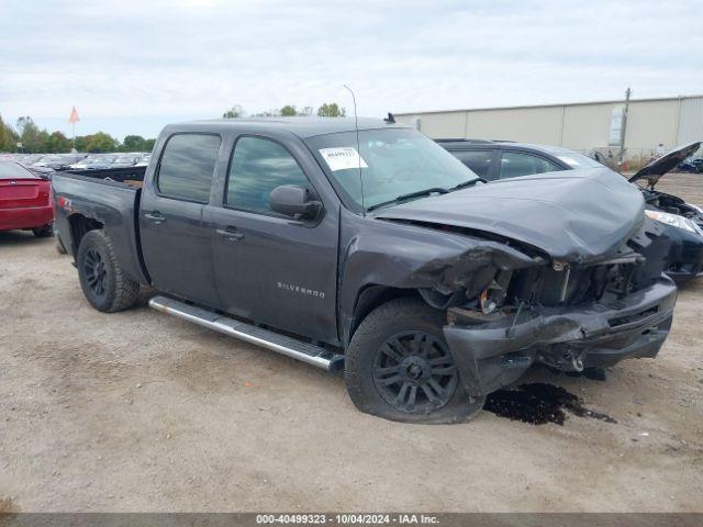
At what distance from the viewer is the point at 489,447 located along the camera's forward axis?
354 centimetres

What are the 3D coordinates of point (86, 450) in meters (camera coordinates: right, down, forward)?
(-1.55, 1.09, 3.61)

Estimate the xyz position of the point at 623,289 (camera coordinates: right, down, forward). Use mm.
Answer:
(1696, 161, 3861)

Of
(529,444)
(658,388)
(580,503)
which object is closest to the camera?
(580,503)

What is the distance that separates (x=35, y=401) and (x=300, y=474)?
2.12 metres

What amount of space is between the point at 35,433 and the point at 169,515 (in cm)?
135

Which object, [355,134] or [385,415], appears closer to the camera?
[385,415]

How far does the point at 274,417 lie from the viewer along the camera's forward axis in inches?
156

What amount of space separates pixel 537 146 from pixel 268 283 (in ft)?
14.1

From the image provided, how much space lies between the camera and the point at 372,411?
3881mm

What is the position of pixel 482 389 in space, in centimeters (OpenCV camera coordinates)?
(74, 71, 347)

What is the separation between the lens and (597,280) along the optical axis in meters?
3.65

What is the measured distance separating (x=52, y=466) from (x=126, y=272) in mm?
2568

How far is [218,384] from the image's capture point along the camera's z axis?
4473mm

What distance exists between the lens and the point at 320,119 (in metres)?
5.00

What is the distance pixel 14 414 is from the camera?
406cm

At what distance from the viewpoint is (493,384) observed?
11.4 ft

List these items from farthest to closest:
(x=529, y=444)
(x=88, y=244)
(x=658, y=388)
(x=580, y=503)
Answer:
(x=88, y=244) → (x=658, y=388) → (x=529, y=444) → (x=580, y=503)

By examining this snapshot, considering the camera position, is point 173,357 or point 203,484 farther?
point 173,357

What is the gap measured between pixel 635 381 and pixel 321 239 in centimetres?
249

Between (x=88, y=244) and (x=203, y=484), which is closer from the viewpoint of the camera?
(x=203, y=484)

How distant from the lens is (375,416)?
12.7 ft

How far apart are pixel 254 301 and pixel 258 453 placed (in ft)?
4.23
